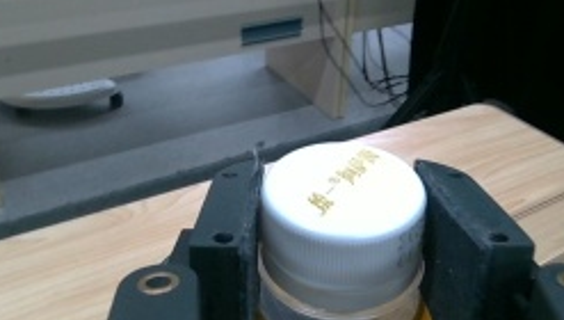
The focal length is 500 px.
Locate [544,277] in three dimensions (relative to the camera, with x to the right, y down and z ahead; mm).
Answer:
(36, 16, 66)

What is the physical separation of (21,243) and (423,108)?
53.50 inches

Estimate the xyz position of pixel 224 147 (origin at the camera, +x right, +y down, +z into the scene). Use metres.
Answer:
(-0.193, -0.042, 1.691)

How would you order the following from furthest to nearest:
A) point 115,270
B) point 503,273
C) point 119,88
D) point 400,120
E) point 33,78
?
point 119,88 > point 400,120 > point 33,78 > point 115,270 > point 503,273

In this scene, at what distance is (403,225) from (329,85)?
1.787 metres

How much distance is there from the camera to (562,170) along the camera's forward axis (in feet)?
1.836

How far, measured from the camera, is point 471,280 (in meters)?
0.072

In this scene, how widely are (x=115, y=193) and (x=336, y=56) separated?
870mm

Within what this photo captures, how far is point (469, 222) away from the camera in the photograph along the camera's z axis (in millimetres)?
75

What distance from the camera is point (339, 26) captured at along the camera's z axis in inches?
66.02

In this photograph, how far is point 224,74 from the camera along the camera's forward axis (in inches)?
86.02

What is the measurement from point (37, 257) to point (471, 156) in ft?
1.551

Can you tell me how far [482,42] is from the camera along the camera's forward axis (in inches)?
59.58

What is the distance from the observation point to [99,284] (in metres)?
0.412

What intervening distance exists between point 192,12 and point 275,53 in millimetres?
748

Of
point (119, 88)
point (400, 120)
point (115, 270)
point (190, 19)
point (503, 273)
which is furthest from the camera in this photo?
point (119, 88)

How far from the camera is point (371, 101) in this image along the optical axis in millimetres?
1897

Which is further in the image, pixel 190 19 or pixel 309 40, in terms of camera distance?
pixel 309 40

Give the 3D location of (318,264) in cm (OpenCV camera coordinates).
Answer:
(0.6, 1.6, 7.6)

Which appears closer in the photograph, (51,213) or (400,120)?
(51,213)

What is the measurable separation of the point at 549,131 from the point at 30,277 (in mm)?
1549

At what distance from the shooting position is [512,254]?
0.223ft
